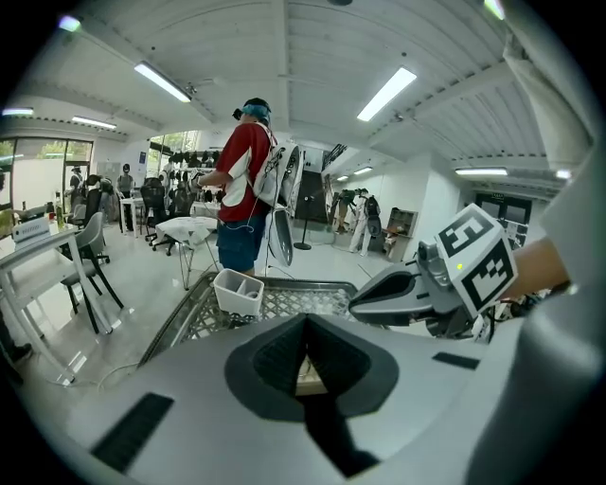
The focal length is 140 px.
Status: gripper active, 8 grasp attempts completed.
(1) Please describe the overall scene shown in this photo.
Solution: The photo shows a bright indoor workspace with a pale, glossy floor, a white ceiling and long ceiling lights. Several people, tables and chairs are spread around the room, and one person stands near the centre facing away from the camera. In the foreground are gripper jaws, a metal basket and a cube-shaped object bearing black and white square markers.
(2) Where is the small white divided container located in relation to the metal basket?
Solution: At the basket's far edge, towards its left side
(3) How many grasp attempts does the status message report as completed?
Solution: The status message reports that 8 grasp attempts have been completed.
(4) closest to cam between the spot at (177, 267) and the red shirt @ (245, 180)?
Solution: The red shirt @ (245, 180) is closer to the camera.
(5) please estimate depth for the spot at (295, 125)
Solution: Maybe 2.71 m.
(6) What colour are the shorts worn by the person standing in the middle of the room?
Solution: Dark blue
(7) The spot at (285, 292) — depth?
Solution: Depth: 0.50 m.
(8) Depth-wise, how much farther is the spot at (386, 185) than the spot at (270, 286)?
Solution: 3.30 m, approximately.
